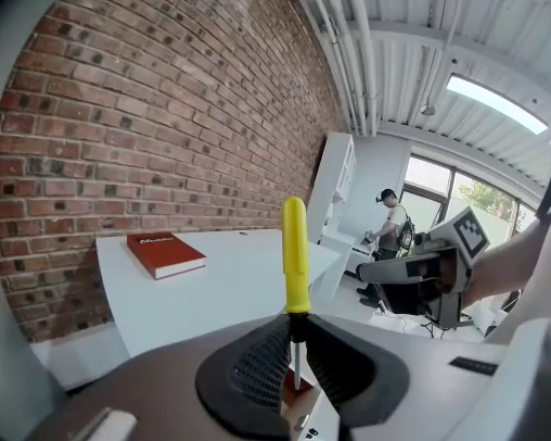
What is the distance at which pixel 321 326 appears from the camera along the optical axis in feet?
0.261

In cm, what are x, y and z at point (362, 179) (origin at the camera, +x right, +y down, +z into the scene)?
(152.7, -74.8, 263.5)

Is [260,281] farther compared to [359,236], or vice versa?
[359,236]

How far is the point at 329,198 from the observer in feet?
5.693

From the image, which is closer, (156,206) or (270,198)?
(156,206)

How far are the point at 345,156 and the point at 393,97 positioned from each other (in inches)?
57.42

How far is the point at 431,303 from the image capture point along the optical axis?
143mm

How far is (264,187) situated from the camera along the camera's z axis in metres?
1.206

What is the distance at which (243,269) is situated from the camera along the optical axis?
0.572m

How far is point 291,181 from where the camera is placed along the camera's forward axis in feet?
4.934

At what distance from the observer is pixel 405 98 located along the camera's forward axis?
5.351 feet

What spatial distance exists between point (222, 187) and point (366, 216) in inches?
99.35

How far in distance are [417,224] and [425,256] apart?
3314mm

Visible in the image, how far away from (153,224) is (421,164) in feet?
12.392

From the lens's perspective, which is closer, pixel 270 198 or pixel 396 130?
pixel 270 198

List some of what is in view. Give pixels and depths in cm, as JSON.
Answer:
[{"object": "handle", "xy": [294, 252], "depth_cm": 11.3}]

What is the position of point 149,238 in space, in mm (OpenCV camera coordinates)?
(-445, 55, 509)

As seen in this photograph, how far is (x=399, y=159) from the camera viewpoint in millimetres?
2340
